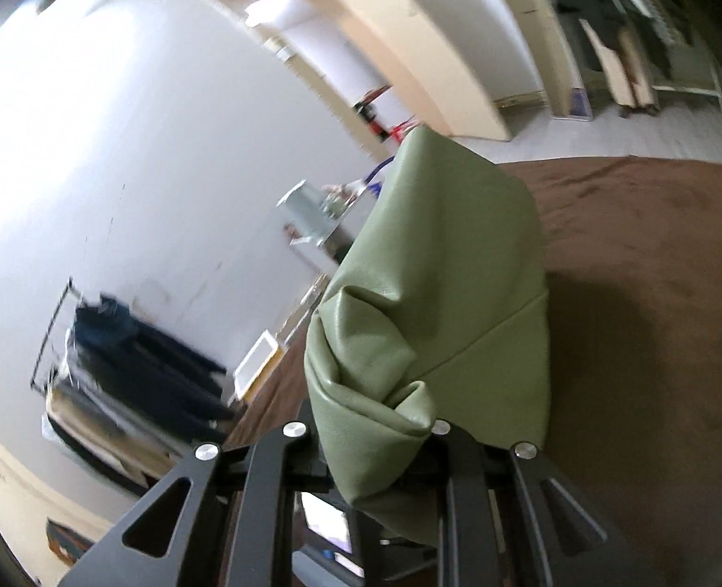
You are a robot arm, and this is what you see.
Input: Which one is closer to the lens, point (495, 149) or point (173, 257), in this image?
Output: point (173, 257)
Input: Point (391, 373) or point (352, 223): which one is farther away from the camera?
Output: point (352, 223)
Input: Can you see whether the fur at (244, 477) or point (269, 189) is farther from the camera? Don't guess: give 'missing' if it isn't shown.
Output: missing
Input: Depth to the clothes rack at (130, 362), please. (Unit: m) Digits only. Don't guess: give 'missing' if it isn't shown.
Output: 0.76
